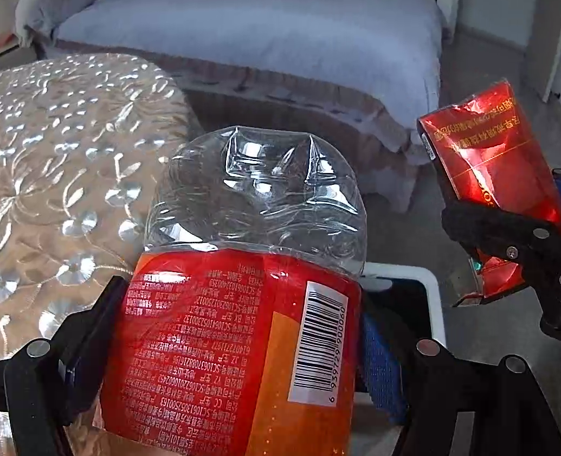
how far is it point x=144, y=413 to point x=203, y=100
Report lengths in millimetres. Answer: 1055 millimetres
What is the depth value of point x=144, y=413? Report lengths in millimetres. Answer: 65 millimetres
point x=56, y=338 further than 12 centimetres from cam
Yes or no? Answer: no
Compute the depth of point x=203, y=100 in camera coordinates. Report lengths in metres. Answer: 0.995 metres
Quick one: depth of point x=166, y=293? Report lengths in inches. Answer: 3.2 inches
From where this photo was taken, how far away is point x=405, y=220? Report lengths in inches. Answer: 36.4 inches
